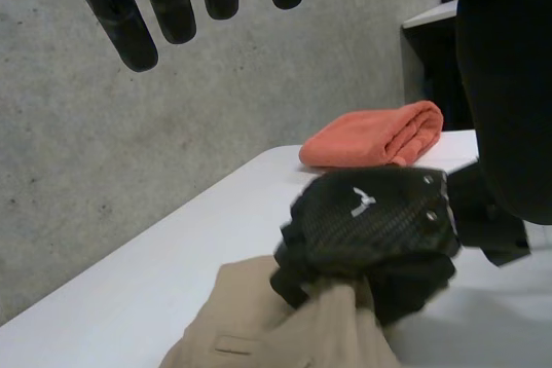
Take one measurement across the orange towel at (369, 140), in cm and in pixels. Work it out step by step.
True size ≈ 25.6 cm
Edge pixels: (299, 151), (441, 129)
Apparent size = √((441 − 299)² + (151 − 129)²) = 144 px
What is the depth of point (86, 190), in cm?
67.0
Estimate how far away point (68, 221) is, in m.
0.65
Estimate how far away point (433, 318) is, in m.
0.35
